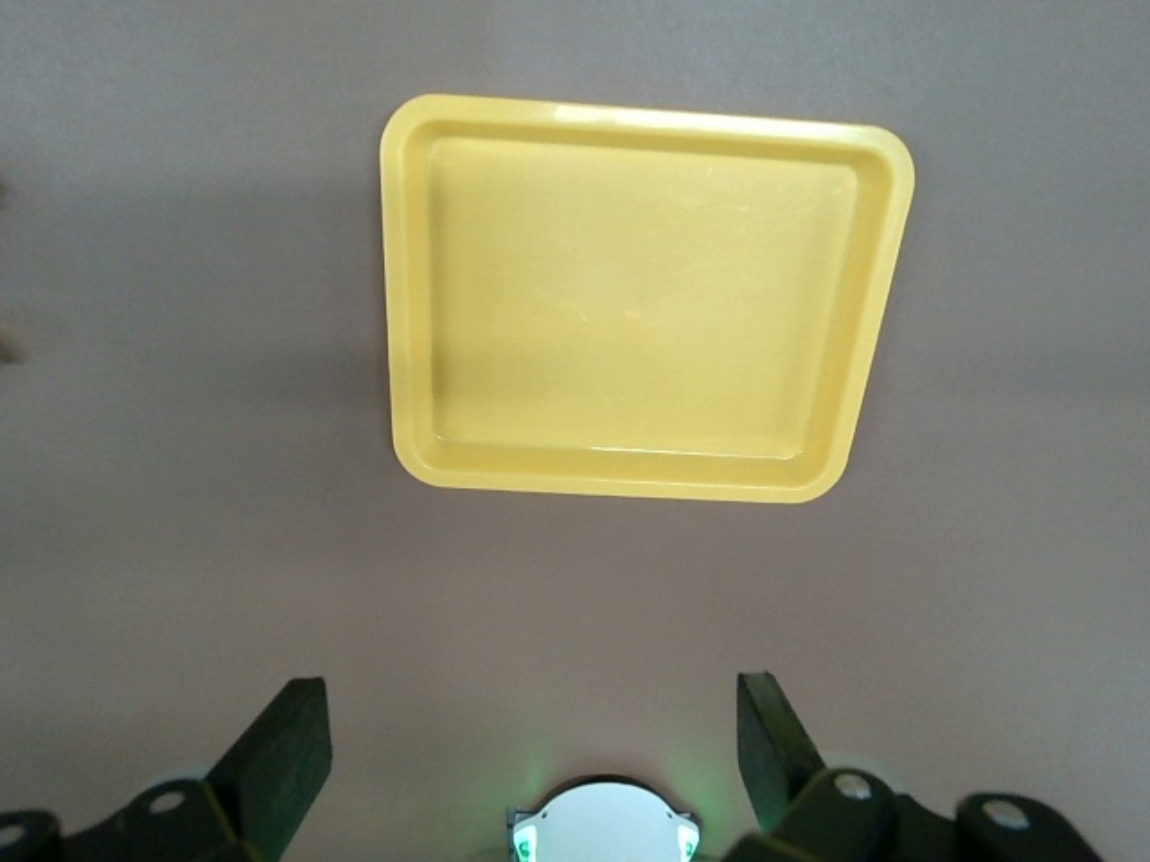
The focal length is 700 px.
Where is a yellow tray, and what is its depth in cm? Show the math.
Location: (415, 290)
Opposite edges: (387, 287), (880, 319)
Apparent size = sqrt((880 - 387)^2 + (319 - 287)^2) = 494 px
Physical size ≈ 33.4 cm
Distance = focal length * physical size / apparent size = 700 * 33.4 / 494 = 47.3 cm
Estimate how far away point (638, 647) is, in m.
0.613
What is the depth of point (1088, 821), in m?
0.714
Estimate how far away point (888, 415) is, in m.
0.525
